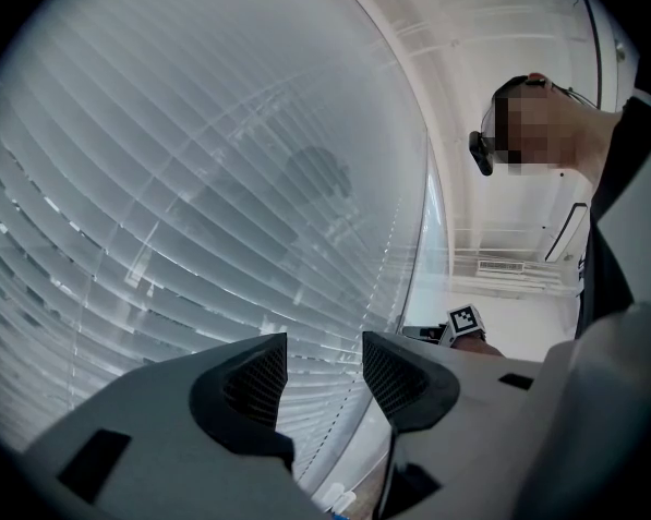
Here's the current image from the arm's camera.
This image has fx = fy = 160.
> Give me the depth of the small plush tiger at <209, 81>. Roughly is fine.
No small plush tiger in view, so I can't say.
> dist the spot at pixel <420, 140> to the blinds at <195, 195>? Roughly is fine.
Close to 90 centimeters.
